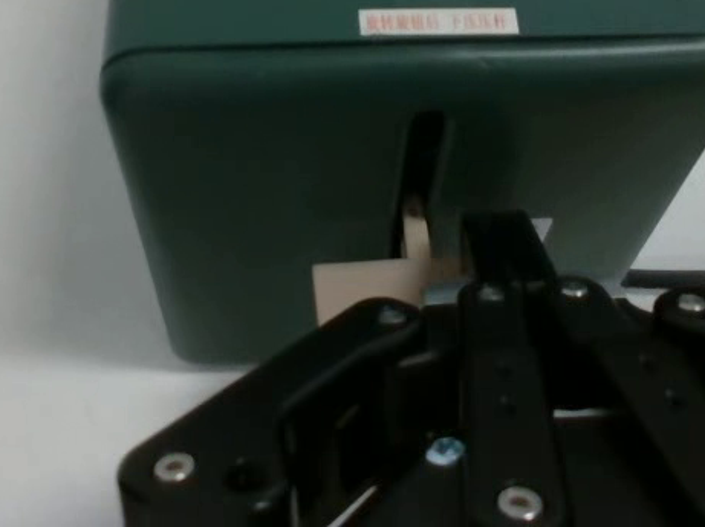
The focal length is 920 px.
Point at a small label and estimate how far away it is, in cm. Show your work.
Pixel: (415, 22)
Edges: (360, 22), (517, 22)
Span in pixels = 517 - 360 = 157 px
Physical span: about 3.1 cm
Depth = focal length * physical span / span in pixels = 920 * 3.1 / 157 = 18.2 cm
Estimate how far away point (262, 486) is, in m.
0.107
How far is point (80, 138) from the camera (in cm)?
35.0
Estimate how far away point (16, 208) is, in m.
0.332
